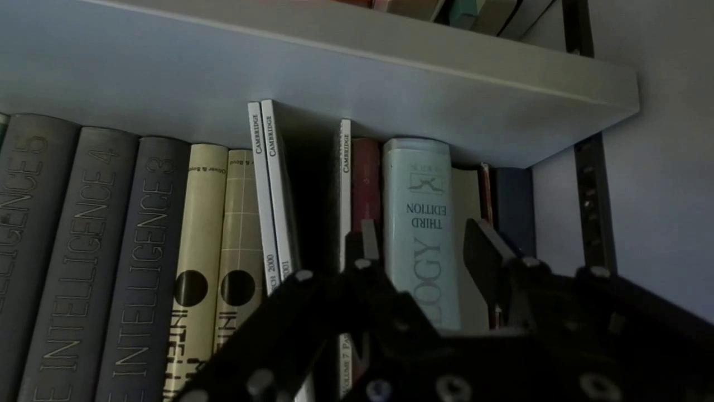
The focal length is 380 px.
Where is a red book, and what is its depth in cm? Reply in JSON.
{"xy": [365, 147], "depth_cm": 23.9}
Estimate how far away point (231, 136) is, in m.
0.259
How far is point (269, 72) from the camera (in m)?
0.180
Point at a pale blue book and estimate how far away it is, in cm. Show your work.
Pixel: (420, 258)
Opposite edges: (384, 237), (453, 232)
Apparent size = sqrt((453 - 384)^2 + (237 - 232)^2) = 69 px
Actual size: about 4.1 cm
Distance = focal length * actual size / apparent size = 380 * 4.1 / 69 = 22.6 cm
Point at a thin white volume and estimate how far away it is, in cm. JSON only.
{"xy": [254, 106], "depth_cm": 20.9}
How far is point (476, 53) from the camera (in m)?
0.174
